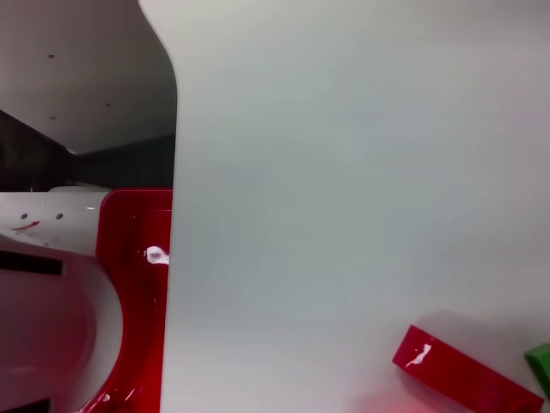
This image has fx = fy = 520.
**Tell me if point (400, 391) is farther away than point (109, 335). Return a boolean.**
false

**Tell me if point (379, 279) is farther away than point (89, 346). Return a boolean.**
false

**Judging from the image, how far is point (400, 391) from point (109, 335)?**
53.9 centimeters

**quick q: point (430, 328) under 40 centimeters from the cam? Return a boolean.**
true

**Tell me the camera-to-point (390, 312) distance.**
19.4 centimeters

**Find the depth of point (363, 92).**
21.1 centimeters

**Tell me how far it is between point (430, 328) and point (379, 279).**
2.5 centimeters

